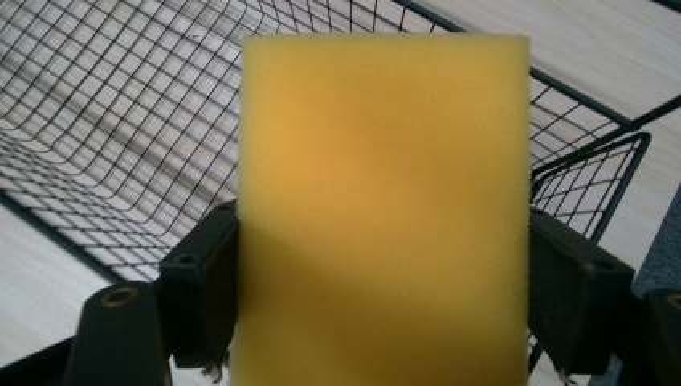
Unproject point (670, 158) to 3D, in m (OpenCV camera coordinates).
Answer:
(0.185, -0.019, 0.194)

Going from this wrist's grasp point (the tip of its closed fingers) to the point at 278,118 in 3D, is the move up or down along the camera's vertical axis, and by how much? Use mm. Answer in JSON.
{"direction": "up", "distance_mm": 22}

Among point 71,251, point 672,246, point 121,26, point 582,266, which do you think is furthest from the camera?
point 672,246

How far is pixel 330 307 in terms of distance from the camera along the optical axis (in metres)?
0.076

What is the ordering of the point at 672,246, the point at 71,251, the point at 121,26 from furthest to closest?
the point at 672,246 > the point at 121,26 > the point at 71,251

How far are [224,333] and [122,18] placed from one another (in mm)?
240

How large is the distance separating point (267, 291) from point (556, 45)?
0.225 meters

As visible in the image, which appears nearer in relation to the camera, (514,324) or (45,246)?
(514,324)

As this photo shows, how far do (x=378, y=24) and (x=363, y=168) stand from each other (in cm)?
17.4

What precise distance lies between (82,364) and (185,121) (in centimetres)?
18.7

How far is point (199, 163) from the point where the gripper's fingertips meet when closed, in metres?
0.135

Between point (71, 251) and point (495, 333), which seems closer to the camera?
point (495, 333)

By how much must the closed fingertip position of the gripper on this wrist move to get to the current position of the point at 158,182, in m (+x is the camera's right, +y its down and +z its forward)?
(-0.118, -0.013, 0.096)

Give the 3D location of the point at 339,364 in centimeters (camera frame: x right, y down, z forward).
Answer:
(0.0, 3.7, 7.6)

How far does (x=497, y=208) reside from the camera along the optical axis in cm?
7.5

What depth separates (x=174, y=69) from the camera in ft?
0.717

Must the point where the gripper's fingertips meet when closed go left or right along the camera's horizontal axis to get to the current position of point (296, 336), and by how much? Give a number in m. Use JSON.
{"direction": "left", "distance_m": 0.018}

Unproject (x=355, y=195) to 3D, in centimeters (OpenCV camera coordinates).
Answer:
(0.3, 0.1, 7.5)

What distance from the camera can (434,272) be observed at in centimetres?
7.5

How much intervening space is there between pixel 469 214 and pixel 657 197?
0.188 m

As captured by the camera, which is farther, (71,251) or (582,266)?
(71,251)

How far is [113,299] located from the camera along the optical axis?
6.2 cm

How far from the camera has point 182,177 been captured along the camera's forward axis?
0.207 metres

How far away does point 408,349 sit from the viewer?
7.5 centimetres

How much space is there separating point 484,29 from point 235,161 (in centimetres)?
17.1

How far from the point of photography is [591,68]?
205 mm

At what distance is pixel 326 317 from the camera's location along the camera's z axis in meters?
0.076
